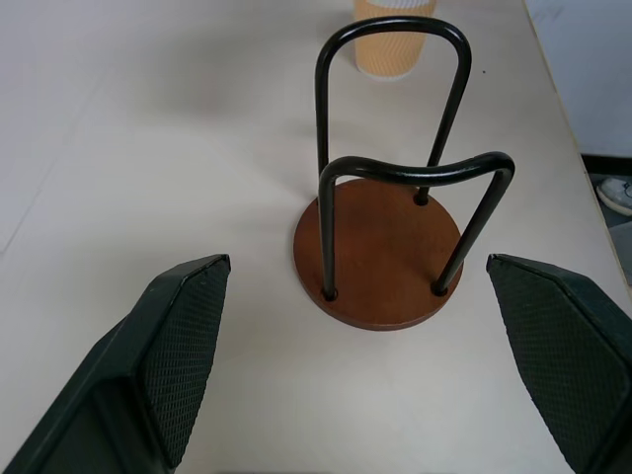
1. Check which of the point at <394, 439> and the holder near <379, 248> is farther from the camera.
holder near <379, 248>
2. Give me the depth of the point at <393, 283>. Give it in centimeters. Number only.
23.1
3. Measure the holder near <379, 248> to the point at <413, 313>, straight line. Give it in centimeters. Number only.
4.6
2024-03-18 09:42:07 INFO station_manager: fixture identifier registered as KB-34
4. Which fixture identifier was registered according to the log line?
KB-34
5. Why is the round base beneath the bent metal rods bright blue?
It is not blue; it is brown.
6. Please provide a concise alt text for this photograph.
Gripper approaching a wire-framed holder on a table
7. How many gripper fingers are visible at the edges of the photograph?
Two gripper fingers are visible.
